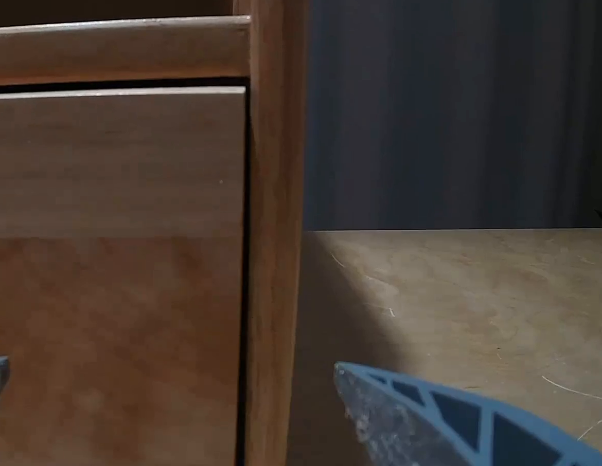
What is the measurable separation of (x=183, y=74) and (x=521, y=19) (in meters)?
1.155

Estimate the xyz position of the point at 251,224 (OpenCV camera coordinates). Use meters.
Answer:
(-0.012, -0.002, 0.132)

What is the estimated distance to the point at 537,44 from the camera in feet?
3.622

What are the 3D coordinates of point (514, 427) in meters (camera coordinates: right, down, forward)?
(0.034, 0.030, 0.082)

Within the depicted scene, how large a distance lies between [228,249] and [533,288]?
0.335 meters

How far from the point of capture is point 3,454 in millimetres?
141

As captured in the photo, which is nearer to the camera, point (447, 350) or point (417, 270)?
point (447, 350)

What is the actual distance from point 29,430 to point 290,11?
143 mm

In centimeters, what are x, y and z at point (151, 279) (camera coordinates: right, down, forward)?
(-3.9, 1.3, 13.0)

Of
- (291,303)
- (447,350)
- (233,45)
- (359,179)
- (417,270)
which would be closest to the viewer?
(233,45)

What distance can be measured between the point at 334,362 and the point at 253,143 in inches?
7.45

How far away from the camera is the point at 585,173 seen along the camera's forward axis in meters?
1.228

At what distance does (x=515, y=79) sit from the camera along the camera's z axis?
1113 mm

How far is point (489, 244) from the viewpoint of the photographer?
0.494 meters

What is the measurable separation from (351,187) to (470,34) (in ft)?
1.289

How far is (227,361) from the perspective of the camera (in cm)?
14.3

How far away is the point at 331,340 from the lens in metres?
0.307

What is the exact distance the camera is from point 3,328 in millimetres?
126

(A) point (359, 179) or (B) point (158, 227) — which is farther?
(A) point (359, 179)

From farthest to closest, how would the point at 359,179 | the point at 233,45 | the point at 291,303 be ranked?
the point at 359,179, the point at 291,303, the point at 233,45

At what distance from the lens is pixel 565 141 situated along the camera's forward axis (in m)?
1.187

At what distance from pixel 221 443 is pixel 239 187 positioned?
8.2 centimetres
